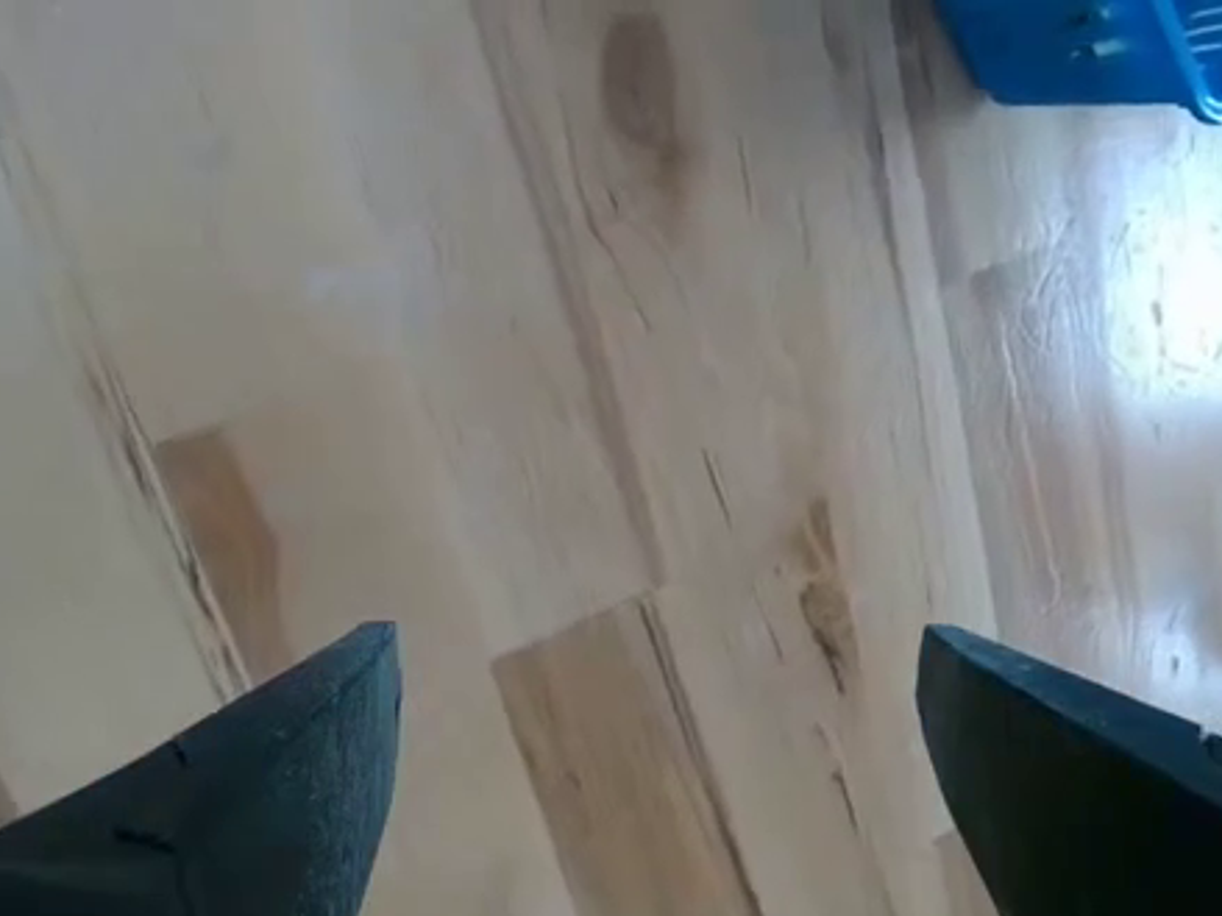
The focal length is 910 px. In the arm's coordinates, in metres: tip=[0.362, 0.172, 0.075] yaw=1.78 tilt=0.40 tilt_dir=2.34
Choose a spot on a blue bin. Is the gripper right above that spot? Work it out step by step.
Blue bin: at (1117, 51)
Spot straight below the gripper: (505, 538)
Error right in the image ≈ 0.111 m
Error up in the image ≈ 0.096 m
Image right, in the arm's axes = (cos(yaw), sin(yaw)) = (cos(1.78), sin(1.78)) = (-0.208, 0.978)
Image up, in the arm's axes = (-sin(yaw), cos(yaw)) = (-0.978, -0.208)
Move = error right × image right + error up × image up = 0.111 × (-0.208, 0.978) + 0.096 × (-0.978, -0.208) = (-0.117, 0.089) m
New position = tip + move = (0.362, 0.172) + (-0.117, 0.089) = (0.245, 0.261) m
Distance to move = √((-0.117)² + 0.089²) = 0.147 m
Lined up (within 0.02 m)? 0.147 ≥ 0.02, so no
